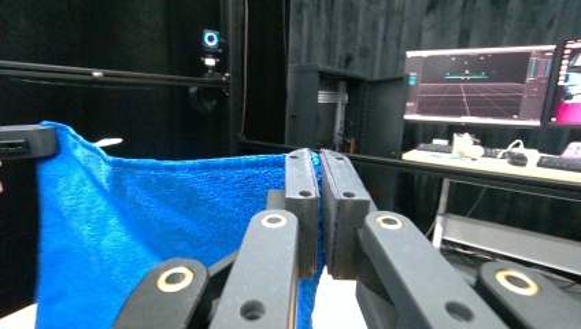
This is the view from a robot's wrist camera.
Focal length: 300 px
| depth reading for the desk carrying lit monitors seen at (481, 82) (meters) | 1.40 |
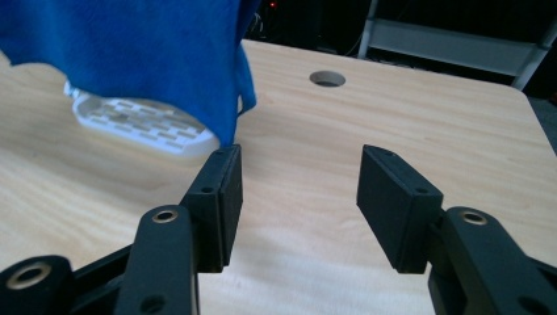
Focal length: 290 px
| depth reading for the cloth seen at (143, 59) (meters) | 0.23 |
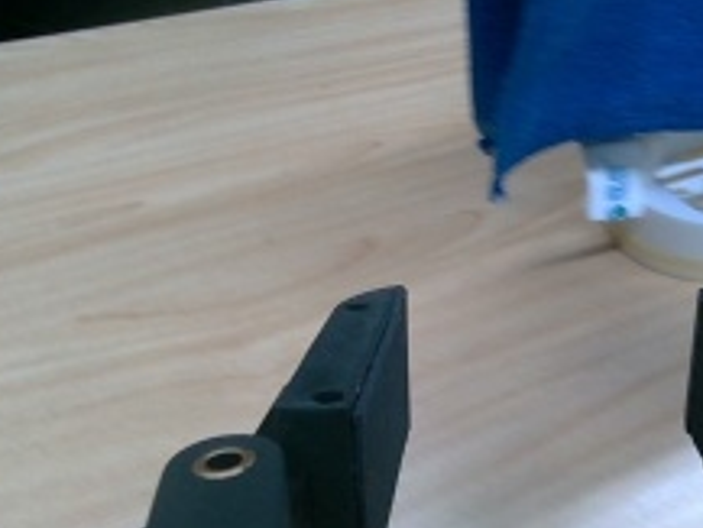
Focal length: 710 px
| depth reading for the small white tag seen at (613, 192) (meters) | 0.22 |
